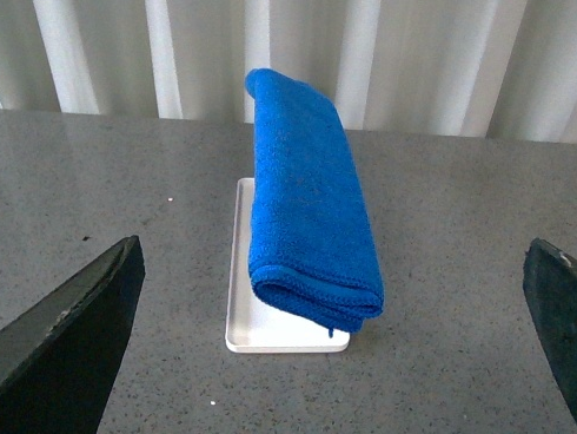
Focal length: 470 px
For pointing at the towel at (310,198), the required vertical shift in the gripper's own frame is down.
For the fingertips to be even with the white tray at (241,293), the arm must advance 24.6 cm.
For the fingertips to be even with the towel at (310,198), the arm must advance 22.3 cm.
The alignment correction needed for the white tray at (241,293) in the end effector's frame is 5.0 cm to the left and 26.5 cm down.
